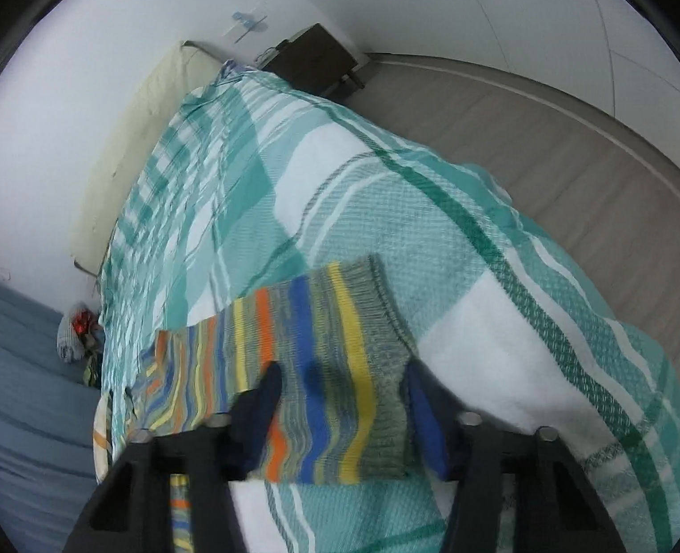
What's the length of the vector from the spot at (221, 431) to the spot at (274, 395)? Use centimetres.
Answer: 3.2
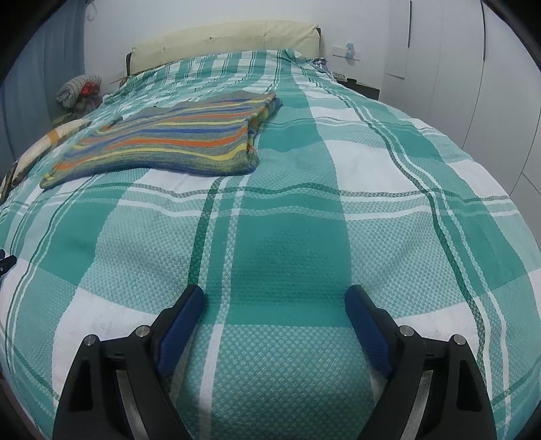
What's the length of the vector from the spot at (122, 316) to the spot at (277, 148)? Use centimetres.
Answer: 18.5
